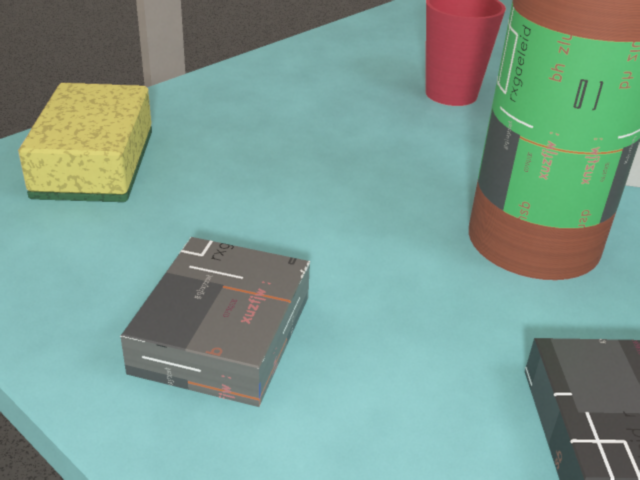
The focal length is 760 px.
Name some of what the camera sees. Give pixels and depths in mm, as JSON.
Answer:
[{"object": "box", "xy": [218, 321], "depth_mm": 390}]

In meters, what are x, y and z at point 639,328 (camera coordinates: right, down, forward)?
(0.186, 0.051, 0.444)

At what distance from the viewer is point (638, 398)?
0.363 meters

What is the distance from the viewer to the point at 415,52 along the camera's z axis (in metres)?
0.763

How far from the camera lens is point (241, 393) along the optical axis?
14.94 inches

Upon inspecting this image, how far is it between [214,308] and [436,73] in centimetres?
35.1

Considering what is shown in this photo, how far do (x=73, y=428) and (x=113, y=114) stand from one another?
0.833 ft

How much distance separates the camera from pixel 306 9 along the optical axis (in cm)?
357.0

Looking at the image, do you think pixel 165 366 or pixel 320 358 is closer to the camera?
pixel 165 366

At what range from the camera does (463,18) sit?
61.3 centimetres

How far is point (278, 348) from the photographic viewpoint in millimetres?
399

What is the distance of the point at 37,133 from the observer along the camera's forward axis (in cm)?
51.7

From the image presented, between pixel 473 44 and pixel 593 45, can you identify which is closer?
pixel 593 45

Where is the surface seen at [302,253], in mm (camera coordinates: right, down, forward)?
(-11, 9, 487)

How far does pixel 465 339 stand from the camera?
0.430m

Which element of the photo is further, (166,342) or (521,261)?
(521,261)

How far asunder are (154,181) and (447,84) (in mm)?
269

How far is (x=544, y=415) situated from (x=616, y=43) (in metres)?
0.190
